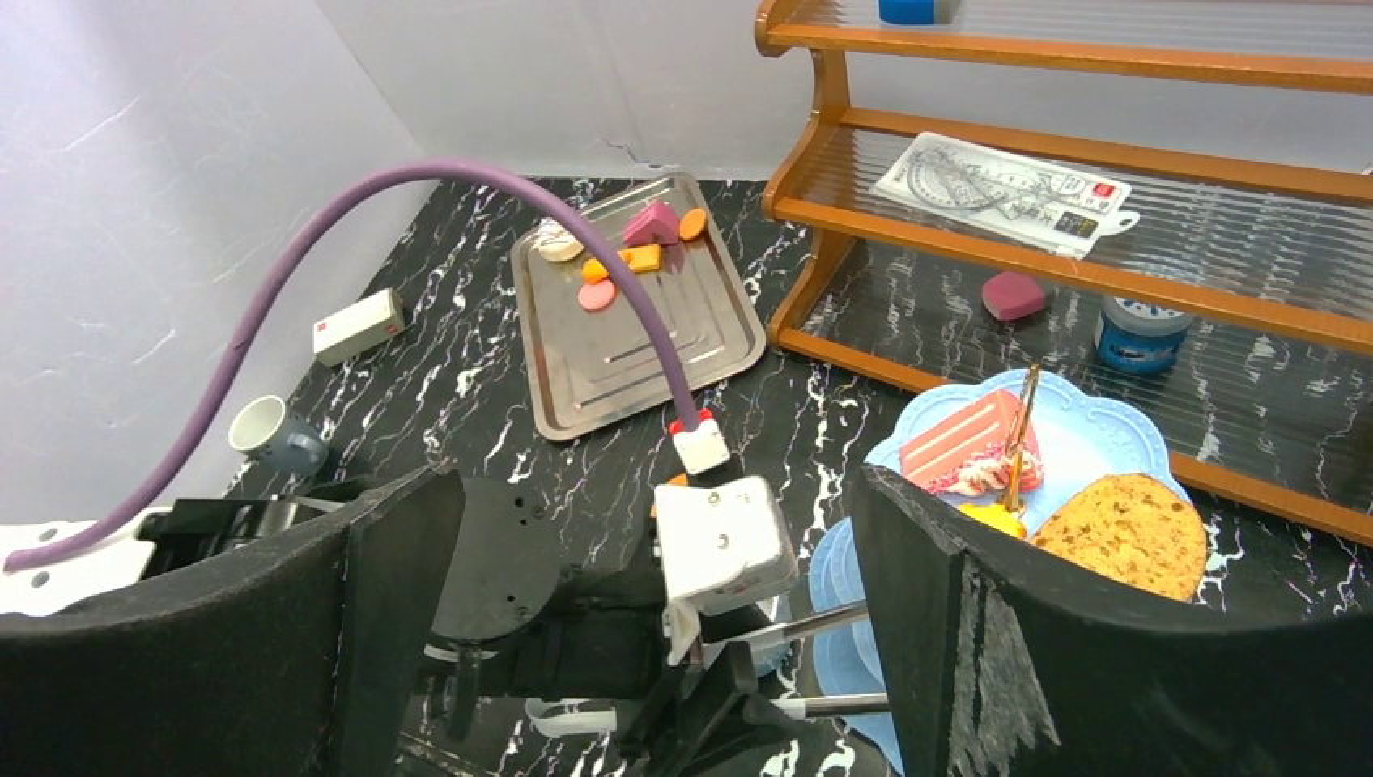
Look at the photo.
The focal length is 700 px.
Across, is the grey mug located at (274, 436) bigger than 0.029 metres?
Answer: Yep
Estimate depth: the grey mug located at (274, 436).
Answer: Around 74.2 centimetres.
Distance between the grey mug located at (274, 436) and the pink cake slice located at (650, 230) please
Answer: Approximately 47.4 centimetres.
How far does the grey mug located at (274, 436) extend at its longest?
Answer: Roughly 10.0 centimetres at its longest.
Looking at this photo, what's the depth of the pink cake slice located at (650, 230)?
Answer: 84.3 centimetres from the camera.
